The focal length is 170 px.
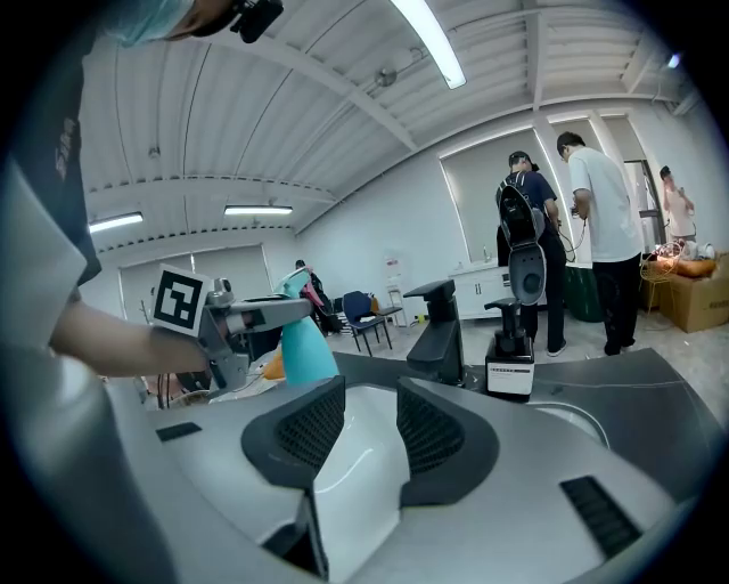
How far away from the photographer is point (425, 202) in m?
2.52

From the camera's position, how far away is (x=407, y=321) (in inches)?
103.30

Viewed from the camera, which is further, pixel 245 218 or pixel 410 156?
pixel 245 218

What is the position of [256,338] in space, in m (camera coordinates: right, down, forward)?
(-0.157, 0.064, 0.216)

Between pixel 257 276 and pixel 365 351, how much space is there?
3.42 m

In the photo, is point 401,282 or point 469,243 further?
point 401,282

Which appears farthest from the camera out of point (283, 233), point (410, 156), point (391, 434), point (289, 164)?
point (283, 233)

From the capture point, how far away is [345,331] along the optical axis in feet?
11.14

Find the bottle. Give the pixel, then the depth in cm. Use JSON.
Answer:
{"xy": [303, 348], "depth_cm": 20.9}

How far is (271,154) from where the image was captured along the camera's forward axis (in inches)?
69.83

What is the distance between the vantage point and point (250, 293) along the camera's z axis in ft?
12.40

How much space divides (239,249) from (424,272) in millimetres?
4271

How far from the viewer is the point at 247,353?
0.634 ft

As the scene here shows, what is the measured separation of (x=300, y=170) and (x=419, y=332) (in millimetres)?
3189

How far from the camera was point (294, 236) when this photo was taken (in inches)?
181.27

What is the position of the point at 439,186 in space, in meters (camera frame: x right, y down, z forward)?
(1.128, -1.670, 2.330)

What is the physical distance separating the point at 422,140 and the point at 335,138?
130.0 centimetres

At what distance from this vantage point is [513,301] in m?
0.20
